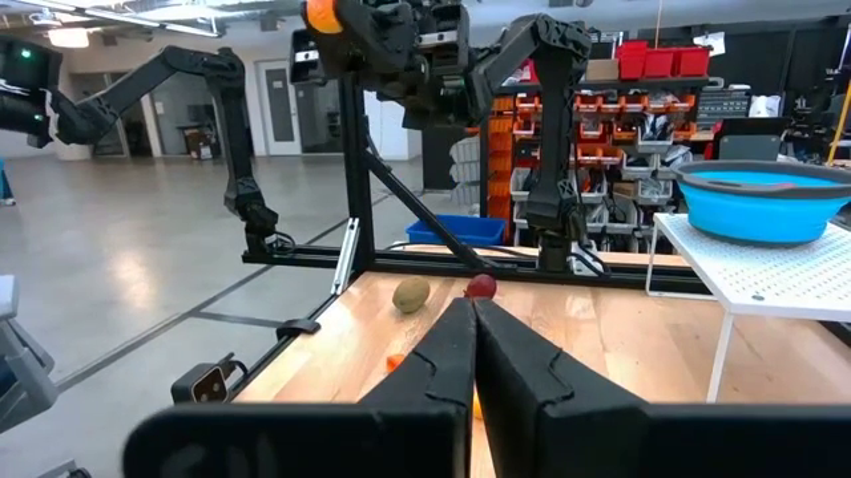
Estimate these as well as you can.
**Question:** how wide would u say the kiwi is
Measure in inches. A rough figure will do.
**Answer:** 2

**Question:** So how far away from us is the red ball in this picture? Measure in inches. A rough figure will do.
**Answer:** 27

